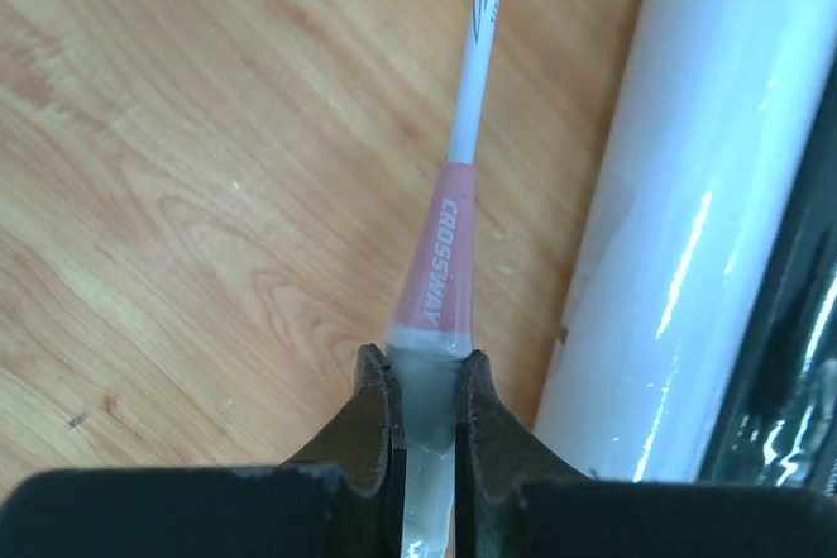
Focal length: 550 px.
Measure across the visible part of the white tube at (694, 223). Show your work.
Real size ≈ 6.1 cm
Endpoints: (595, 191), (768, 247)
Size in the image = √((768 - 595)² + (247 - 191)²) = 182 px
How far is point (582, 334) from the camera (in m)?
0.202
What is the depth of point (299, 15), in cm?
19.8
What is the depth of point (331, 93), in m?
0.206
